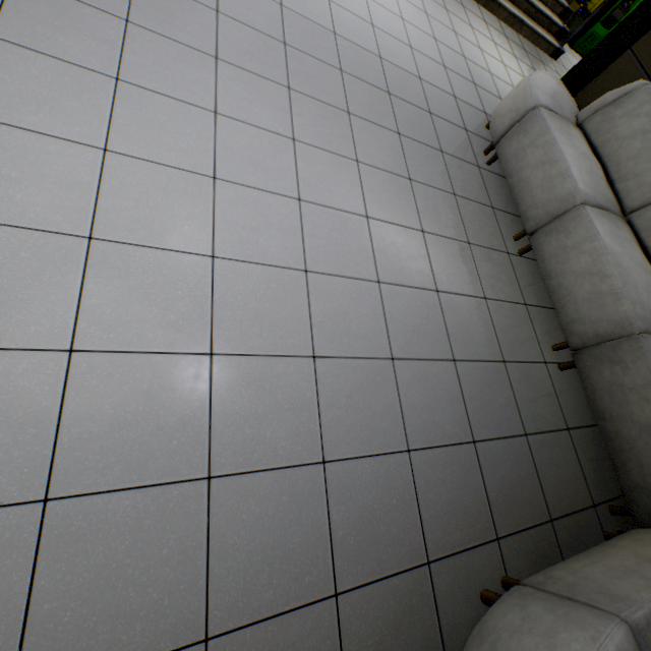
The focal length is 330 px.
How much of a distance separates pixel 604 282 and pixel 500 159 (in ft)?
5.15

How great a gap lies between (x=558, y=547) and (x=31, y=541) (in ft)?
8.45

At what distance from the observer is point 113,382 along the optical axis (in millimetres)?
1243

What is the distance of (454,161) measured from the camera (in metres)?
3.06

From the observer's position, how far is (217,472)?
129cm

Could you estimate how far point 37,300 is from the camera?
123 centimetres

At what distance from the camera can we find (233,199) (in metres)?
1.79

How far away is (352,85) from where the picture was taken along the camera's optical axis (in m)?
2.74

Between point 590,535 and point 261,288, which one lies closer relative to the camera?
point 261,288

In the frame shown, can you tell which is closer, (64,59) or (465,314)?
(64,59)

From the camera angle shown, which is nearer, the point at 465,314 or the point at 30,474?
the point at 30,474

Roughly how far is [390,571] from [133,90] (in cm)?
273

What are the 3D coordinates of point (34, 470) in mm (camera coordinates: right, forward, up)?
(-950, 1062, -473)

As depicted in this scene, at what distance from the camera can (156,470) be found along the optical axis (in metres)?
1.21

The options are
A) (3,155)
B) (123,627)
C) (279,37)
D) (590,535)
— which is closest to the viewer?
(123,627)

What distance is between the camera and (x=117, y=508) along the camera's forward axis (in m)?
1.12

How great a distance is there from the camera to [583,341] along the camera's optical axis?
2.43 meters

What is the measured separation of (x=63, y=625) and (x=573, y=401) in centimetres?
316

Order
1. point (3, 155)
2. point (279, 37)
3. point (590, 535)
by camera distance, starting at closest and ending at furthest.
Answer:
point (3, 155), point (590, 535), point (279, 37)

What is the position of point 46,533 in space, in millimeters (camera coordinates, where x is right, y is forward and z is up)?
(-878, 1023, -654)

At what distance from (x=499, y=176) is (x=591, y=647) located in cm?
361

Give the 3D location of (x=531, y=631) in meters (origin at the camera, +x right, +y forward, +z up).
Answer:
(0.78, 1.24, -1.16)

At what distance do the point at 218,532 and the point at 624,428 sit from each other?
259 centimetres
